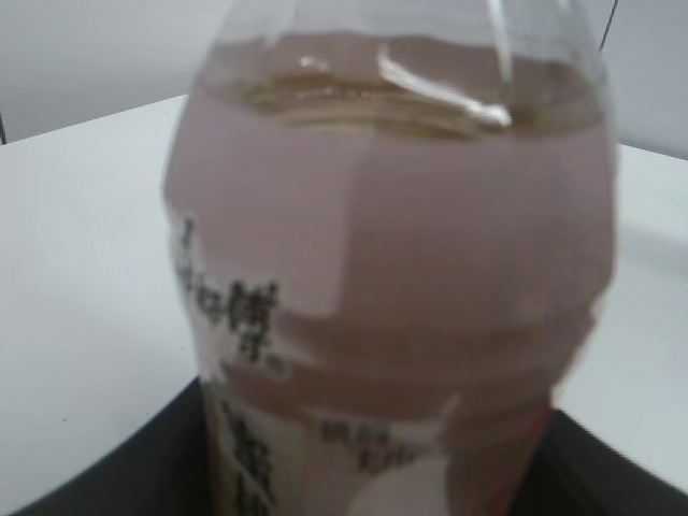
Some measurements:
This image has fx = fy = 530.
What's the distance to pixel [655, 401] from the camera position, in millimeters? about 268 mm
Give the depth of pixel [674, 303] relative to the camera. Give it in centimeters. about 34.2 cm
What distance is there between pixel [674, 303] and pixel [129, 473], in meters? about 0.361 m
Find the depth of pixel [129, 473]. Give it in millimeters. about 74 mm
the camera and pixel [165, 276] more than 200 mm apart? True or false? true
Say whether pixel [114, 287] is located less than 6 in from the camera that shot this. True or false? false
